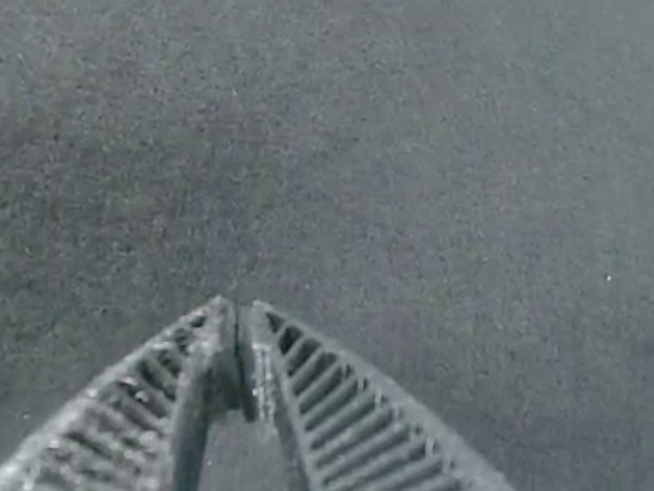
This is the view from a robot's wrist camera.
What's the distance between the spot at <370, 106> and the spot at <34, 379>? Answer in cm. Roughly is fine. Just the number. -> 14
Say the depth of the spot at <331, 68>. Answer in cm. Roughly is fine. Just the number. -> 26
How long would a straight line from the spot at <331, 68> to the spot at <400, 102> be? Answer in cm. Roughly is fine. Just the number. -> 3
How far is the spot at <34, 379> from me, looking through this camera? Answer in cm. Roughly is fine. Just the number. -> 19
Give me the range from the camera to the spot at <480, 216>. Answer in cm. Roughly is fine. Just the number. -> 25
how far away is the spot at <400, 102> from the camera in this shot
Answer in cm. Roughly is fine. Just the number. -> 26
